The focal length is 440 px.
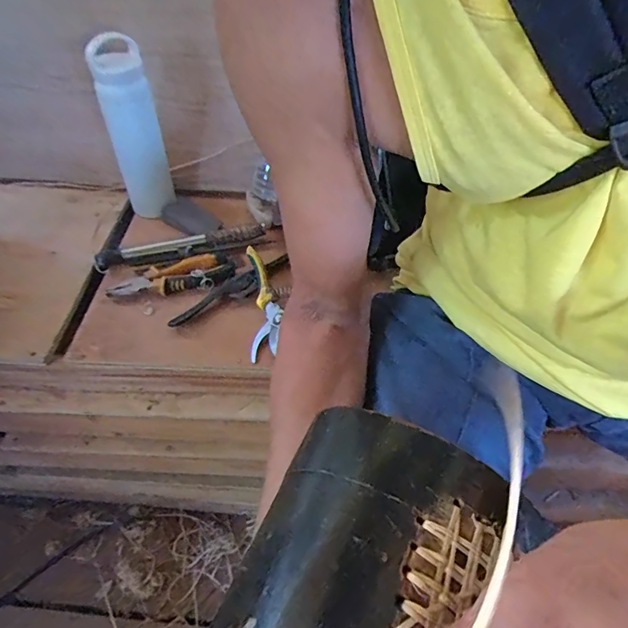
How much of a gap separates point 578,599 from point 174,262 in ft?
1.760

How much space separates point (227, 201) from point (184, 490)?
43.8 cm

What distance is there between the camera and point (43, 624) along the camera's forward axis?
0.579 m

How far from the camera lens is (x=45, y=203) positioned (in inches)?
26.51

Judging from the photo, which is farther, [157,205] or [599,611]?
[157,205]

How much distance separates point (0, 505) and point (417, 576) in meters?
0.721

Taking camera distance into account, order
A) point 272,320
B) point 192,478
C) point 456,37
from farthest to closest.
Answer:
point 192,478 > point 272,320 > point 456,37

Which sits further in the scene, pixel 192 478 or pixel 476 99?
pixel 192 478

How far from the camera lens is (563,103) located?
196mm

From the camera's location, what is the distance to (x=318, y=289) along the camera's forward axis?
36.4 centimetres

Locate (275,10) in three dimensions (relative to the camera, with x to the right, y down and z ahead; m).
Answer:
(-0.018, -0.140, 0.201)

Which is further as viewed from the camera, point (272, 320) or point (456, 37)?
point (272, 320)

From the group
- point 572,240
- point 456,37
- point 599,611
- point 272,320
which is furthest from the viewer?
point 272,320

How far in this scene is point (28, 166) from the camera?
2.274 ft

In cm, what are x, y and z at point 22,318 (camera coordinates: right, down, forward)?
(-38.5, 0.6, 57.8)

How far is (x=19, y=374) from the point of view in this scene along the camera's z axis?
521 millimetres

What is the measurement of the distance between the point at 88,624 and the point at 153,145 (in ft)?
2.141

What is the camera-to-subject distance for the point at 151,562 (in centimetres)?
62.5

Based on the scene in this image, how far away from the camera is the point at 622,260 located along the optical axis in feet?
0.838

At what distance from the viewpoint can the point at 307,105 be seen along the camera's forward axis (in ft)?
0.768

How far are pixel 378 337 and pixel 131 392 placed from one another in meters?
0.314

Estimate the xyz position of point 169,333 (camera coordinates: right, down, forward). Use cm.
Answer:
(-17.3, 2.4, 52.2)

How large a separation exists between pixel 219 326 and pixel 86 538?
400 millimetres
